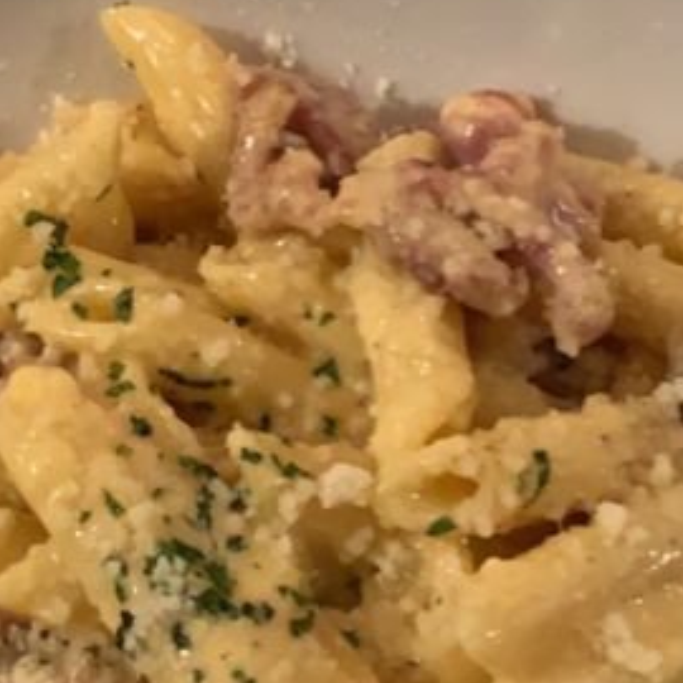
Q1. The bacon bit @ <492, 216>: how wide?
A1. around 2.1 cm

